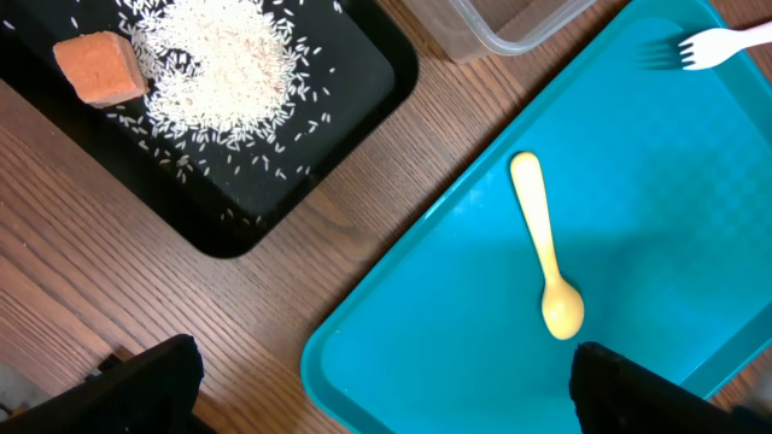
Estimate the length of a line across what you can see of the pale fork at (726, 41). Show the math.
True size ≈ 2.0 cm
Opposite edges: (724, 29), (729, 57)
Size in pixels = √((729 - 724)² + (57 - 29)²) = 28 px
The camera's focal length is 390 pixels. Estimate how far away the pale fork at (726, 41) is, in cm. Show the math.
Distance = focal length · true size / size in pixels = 390 · 2.0 / 28 = 27.9 cm
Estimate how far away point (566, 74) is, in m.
0.27
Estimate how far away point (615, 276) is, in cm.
32.3
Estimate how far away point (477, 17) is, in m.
0.18
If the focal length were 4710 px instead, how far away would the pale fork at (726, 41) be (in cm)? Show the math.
Distance = focal length · true size / size in pixels = 4710 · 2.0 / 28 = 336.4 cm
